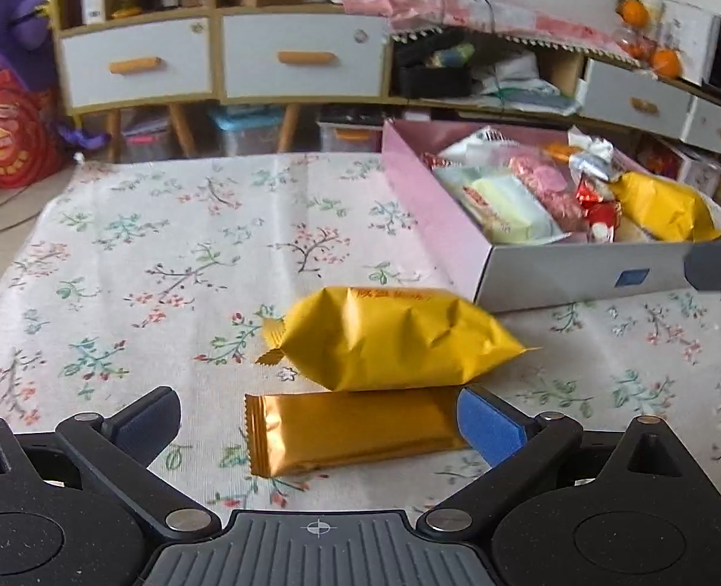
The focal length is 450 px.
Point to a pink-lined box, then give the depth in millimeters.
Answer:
(443, 224), 271 millimeters

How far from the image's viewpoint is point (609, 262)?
247mm

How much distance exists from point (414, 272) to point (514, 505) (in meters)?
0.219

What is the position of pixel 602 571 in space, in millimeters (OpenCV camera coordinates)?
(34, 38, 46)

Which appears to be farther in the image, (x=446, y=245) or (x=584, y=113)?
(x=584, y=113)

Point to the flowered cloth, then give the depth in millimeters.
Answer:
(153, 259), 269 millimeters

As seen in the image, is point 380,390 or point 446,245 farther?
point 446,245

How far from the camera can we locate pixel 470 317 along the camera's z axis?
0.185m

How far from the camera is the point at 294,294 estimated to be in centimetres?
25.7

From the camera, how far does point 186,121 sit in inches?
38.42

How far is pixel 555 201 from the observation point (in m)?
0.288

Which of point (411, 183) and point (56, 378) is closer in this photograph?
point (56, 378)

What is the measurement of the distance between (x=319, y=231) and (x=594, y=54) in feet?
3.607

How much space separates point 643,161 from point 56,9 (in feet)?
6.346

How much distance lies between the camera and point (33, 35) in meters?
0.715

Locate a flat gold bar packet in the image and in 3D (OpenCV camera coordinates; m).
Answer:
(350, 435), at (-0.003, 0.058, 0.177)

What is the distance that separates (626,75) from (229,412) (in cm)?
130.4

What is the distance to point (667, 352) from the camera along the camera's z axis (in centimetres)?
23.6

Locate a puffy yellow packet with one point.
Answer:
[392, 339]

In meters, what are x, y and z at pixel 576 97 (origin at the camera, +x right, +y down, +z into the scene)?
(0.606, -0.528, 1.036)

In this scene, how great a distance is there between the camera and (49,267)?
0.828 ft
